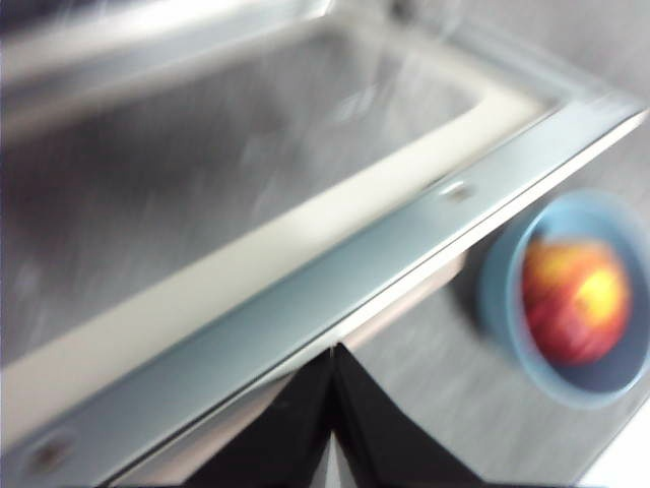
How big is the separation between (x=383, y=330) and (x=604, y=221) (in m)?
0.159

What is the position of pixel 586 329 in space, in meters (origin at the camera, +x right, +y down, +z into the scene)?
(0.140, 0.047, 0.257)

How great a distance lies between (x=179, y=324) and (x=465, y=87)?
157mm

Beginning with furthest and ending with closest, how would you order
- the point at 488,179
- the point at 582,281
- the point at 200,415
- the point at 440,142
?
1. the point at 582,281
2. the point at 440,142
3. the point at 488,179
4. the point at 200,415

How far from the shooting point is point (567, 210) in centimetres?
28.6

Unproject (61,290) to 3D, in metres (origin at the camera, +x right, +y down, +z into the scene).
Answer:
(-0.079, 0.013, 0.135)

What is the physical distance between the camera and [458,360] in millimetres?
302

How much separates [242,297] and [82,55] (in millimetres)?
147

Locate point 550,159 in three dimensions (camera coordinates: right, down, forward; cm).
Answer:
(7.4, -2.9, 15.8)

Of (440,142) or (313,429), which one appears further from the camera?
(440,142)

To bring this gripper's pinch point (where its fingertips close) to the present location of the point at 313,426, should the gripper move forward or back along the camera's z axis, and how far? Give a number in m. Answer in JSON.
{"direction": "back", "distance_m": 0.036}

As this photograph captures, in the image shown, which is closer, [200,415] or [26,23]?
[200,415]

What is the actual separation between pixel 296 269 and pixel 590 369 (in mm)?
241

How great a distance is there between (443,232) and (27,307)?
0.401 feet

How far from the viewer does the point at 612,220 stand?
0.294 meters

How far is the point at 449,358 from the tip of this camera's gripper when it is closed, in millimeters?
196

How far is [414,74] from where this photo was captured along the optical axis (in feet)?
0.720

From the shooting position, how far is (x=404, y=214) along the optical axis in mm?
144

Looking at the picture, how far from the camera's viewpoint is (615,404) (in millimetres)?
354

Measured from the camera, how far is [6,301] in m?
0.134

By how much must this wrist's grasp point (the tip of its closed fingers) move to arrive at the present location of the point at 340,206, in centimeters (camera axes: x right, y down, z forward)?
(0.2, -4.2, 3.1)

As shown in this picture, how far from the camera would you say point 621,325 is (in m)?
0.269

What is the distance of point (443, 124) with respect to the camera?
185mm

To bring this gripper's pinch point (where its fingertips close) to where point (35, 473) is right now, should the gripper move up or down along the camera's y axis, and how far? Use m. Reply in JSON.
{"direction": "down", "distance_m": 0.019}

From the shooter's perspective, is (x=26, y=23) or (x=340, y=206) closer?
(x=340, y=206)

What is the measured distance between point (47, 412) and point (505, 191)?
0.460 ft

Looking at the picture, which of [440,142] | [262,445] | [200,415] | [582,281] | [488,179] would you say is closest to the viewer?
[262,445]
